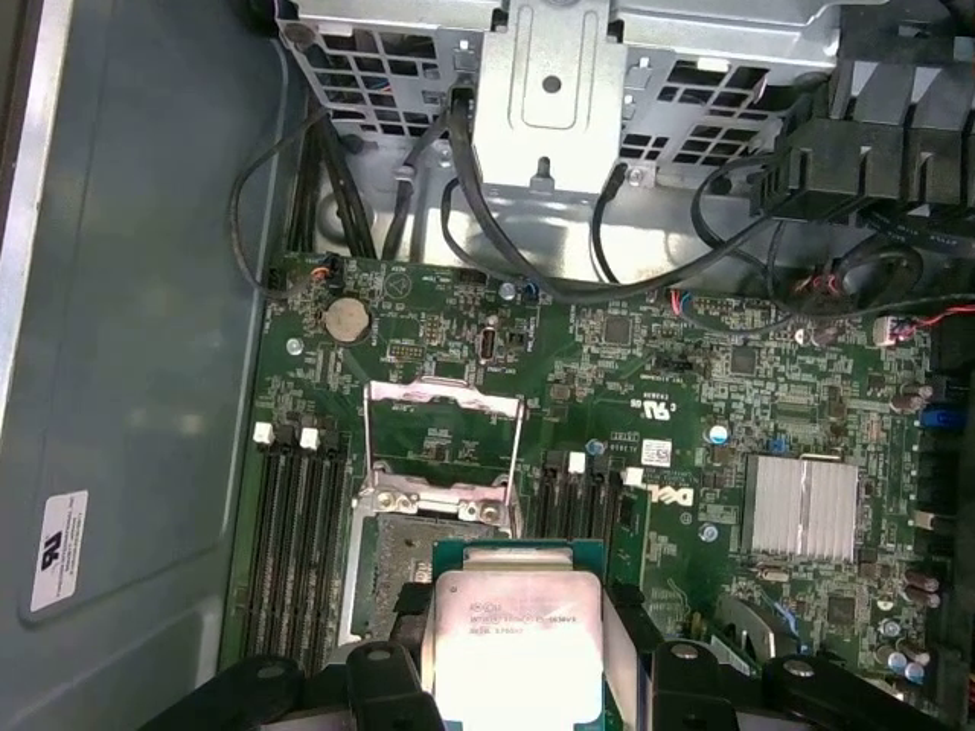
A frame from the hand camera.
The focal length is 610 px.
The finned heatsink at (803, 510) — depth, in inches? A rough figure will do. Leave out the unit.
10
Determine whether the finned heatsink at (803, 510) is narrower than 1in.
No.
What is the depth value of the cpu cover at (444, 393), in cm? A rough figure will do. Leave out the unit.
23
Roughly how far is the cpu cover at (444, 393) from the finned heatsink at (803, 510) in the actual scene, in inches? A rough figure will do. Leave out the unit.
6
